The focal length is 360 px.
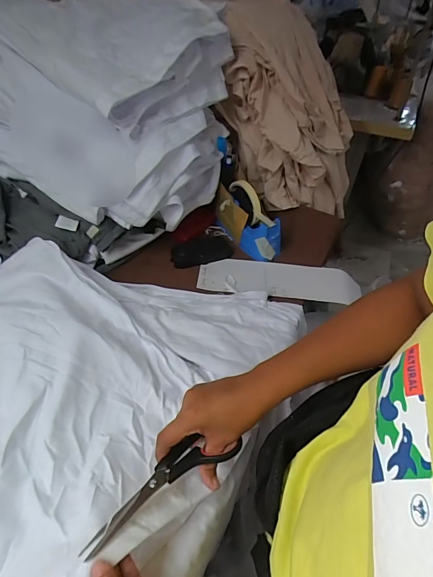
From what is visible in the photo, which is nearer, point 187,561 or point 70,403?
point 187,561

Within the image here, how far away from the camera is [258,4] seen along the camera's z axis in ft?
2.089

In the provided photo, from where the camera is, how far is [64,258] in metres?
0.542

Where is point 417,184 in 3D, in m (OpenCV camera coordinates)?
(0.911, -0.472, 1.624)

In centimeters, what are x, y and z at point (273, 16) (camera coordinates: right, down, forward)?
(9.8, -46.8, 61.7)

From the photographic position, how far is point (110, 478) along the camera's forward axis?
1.252 ft

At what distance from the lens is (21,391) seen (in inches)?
16.98

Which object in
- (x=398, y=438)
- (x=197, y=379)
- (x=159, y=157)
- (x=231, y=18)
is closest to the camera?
(x=398, y=438)

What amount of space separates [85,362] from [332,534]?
0.335m

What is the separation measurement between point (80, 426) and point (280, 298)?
355 mm

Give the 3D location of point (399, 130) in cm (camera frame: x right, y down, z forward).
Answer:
(63.1, -54.7, 123.8)

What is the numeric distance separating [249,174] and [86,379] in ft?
1.666

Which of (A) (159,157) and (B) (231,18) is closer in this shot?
(A) (159,157)

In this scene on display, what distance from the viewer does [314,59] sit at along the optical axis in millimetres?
688

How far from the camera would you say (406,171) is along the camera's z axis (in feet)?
5.242

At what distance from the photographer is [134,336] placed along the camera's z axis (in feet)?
1.674

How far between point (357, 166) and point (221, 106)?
1182 mm

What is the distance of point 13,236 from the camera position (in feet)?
1.977

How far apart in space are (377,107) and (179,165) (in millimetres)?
1095

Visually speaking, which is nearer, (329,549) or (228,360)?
(329,549)

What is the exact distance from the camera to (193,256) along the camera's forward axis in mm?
650

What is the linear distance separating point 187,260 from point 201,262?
26 mm

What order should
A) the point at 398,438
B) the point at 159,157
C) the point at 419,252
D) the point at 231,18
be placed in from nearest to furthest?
the point at 398,438, the point at 159,157, the point at 231,18, the point at 419,252
